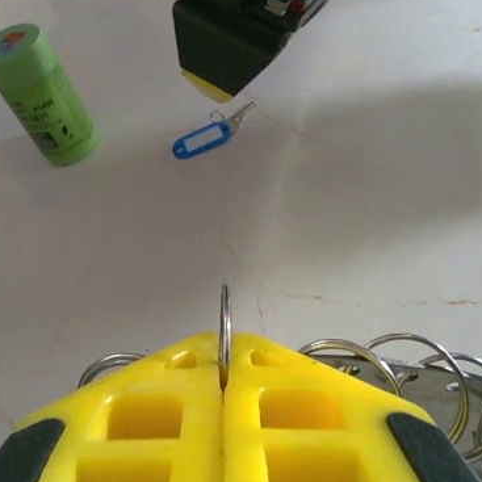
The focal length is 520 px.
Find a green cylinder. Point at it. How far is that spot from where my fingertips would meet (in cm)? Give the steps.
Where the fingertips would meet: at (226, 362), depth ≈ 9.4 cm
Green cylinder: at (20, 59), depth ≈ 35.7 cm
Ahead = object depth - fingertip depth = 35.7 - 9.4 = 26.3 cm
Right of the fingertips ≈ -13.8 cm
Down from the fingertips ≈ -11.1 cm
Straight-line distance = √(ahead² + right² + down²) = √(26.3² + (-13.8)² + (-11.1)²) = 31.7 cm
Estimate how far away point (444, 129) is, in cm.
35.8
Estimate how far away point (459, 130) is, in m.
0.35
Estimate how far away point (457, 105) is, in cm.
37.0
